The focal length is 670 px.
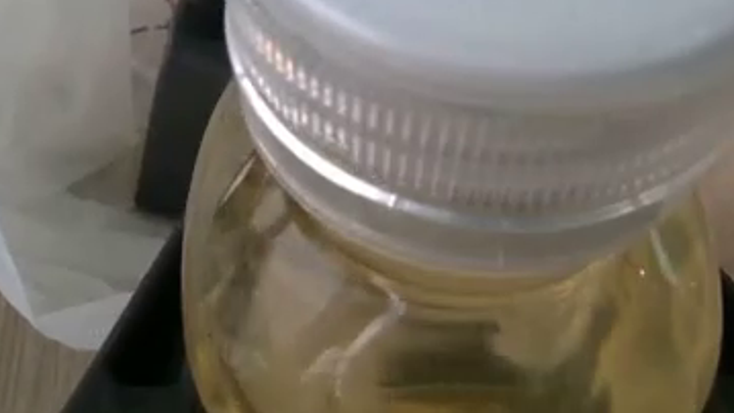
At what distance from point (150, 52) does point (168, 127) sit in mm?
81

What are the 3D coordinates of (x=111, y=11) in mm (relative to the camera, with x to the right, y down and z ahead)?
(-116, -88, 303)

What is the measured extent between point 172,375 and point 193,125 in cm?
19.5

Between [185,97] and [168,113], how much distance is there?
1.2 cm

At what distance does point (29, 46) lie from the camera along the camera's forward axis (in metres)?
0.277

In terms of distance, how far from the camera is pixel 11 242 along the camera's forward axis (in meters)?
0.197

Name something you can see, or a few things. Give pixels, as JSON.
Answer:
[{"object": "bottle", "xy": [459, 340]}]

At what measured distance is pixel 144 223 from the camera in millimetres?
288

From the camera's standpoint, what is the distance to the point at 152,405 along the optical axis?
0.248 feet

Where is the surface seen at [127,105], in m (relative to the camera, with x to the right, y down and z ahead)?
(-0.113, -0.048, 0.316)

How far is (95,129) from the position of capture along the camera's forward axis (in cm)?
30.0

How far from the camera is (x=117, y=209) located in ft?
0.943

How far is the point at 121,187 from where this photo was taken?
0.968ft

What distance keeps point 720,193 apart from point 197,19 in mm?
329

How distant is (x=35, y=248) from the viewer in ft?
0.683
